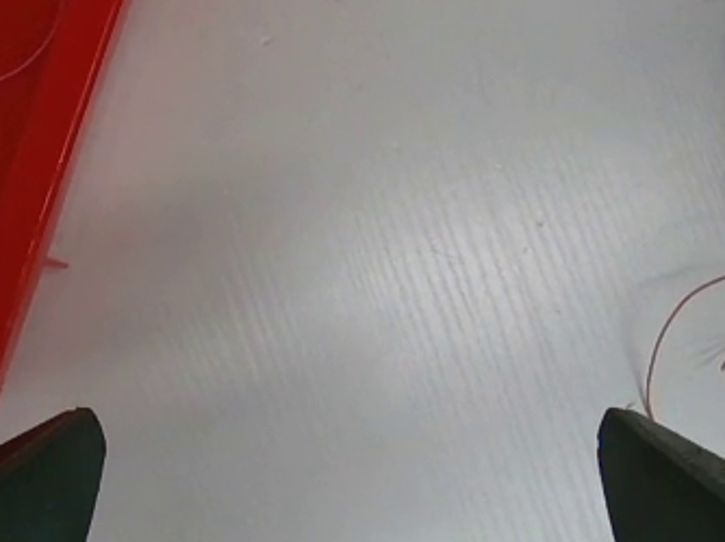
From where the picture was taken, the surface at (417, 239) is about 31.5 cm away.
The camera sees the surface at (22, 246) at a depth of 22.7 cm.
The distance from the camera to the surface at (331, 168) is 31.3 cm.
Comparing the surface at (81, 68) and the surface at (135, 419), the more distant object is the surface at (135, 419).
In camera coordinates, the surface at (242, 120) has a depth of 31.0 cm.
